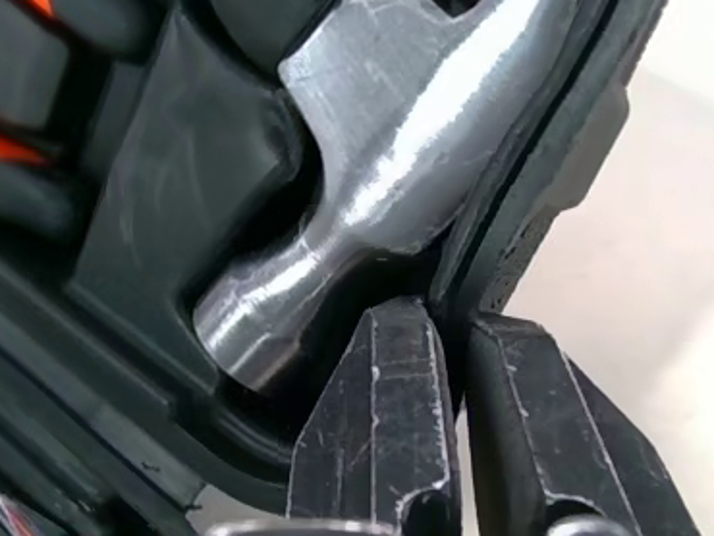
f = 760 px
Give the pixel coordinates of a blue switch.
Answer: I'd need a view that shows the blue switch, and this one doesn't.
